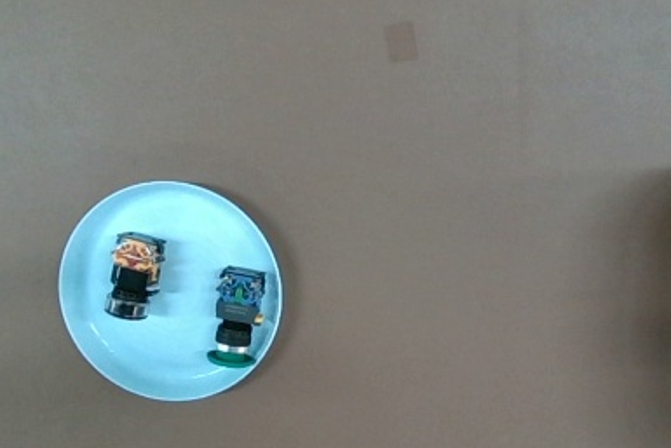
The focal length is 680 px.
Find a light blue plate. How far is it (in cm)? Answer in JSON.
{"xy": [152, 358], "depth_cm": 57.3}
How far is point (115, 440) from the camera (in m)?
0.59
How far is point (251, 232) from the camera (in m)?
0.55
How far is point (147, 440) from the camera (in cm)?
59.1
